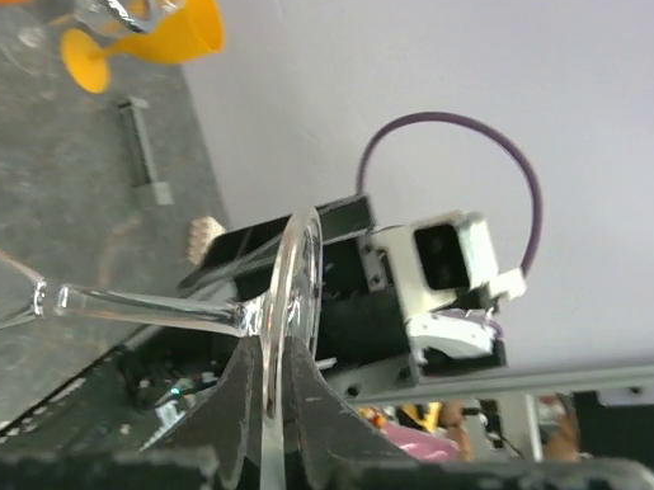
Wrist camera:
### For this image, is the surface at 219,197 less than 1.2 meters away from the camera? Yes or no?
yes

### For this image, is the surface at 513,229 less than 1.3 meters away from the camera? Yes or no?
yes

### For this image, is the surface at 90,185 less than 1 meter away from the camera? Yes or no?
yes

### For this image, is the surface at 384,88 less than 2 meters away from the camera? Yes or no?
yes

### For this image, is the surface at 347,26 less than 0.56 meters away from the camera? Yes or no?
no

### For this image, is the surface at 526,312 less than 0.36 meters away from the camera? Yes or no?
no

